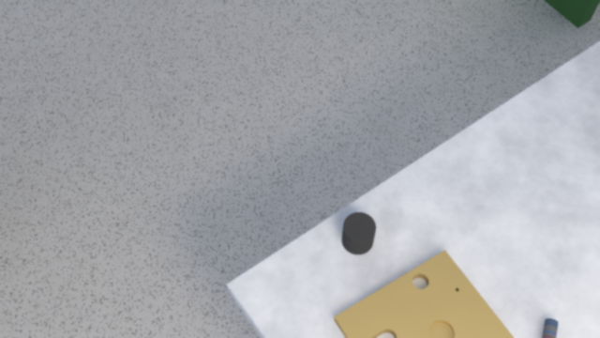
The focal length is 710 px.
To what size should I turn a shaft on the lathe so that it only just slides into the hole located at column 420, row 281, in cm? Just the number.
2
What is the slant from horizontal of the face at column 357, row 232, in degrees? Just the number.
0
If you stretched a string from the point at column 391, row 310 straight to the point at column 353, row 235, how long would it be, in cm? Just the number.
11
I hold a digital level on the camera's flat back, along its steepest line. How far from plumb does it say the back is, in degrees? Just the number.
59
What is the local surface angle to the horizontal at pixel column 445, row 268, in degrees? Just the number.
0
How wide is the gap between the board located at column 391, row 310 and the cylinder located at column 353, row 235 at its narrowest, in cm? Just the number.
6
